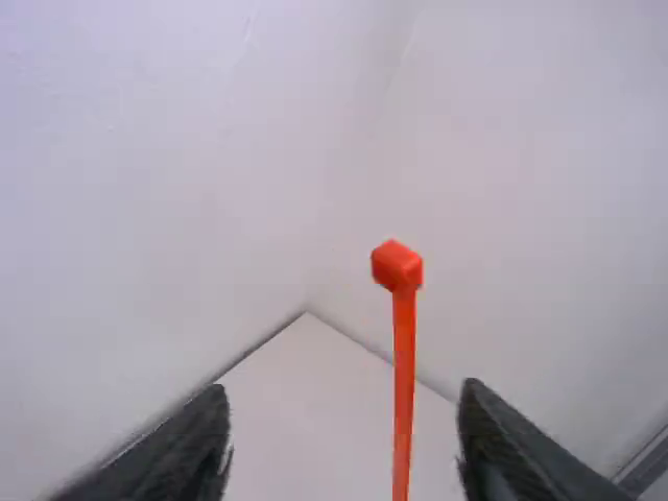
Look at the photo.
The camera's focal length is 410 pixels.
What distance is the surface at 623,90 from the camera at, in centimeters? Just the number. 68.2
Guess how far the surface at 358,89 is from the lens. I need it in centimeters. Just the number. 75.3
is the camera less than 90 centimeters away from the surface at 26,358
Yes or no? Yes.
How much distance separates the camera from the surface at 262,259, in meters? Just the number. 0.734
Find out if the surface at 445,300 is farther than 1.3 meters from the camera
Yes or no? No.
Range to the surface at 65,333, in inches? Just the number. 16.5
